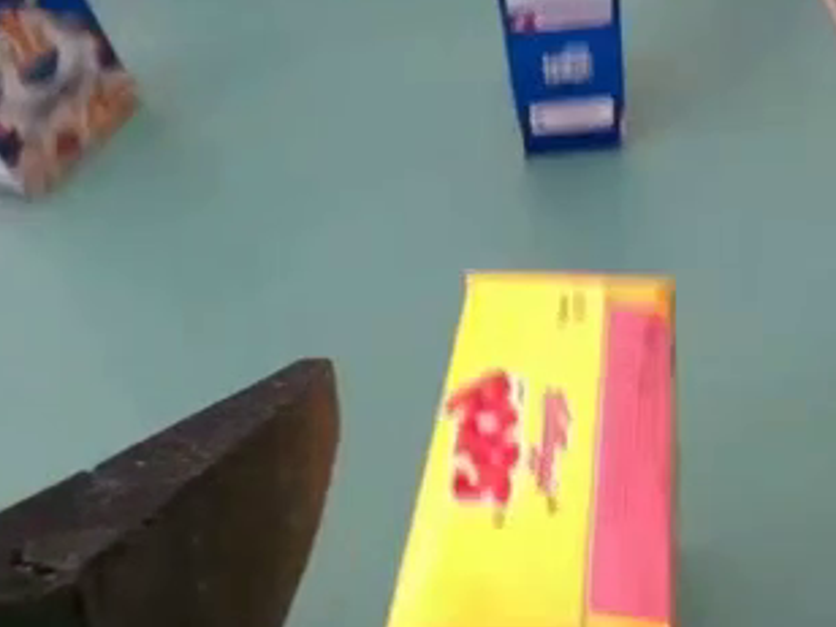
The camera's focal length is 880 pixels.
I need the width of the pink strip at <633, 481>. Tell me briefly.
My estimate is 12 mm.
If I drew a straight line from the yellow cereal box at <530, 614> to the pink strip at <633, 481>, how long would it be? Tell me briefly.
I'd say 26 mm.
